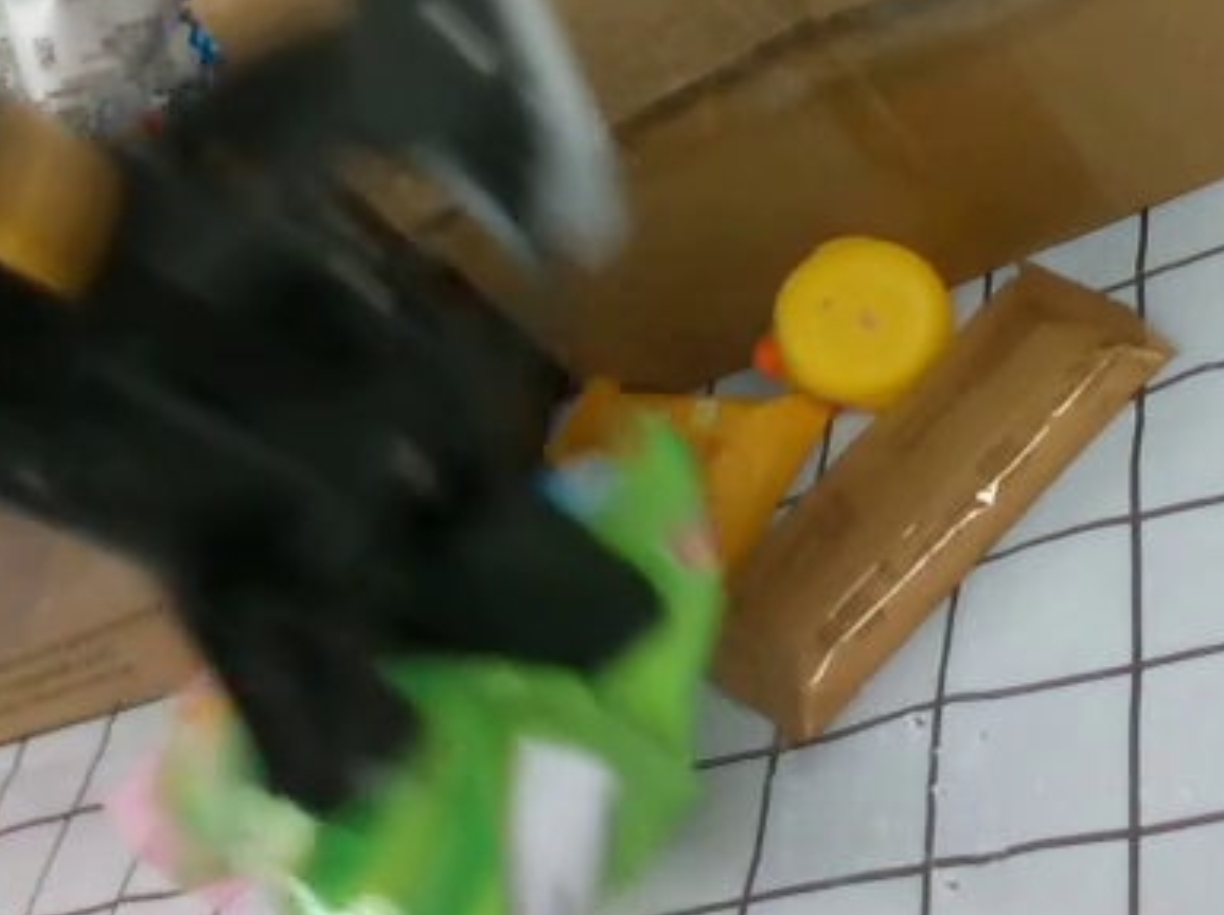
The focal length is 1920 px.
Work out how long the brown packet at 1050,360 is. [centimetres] 13.6 cm
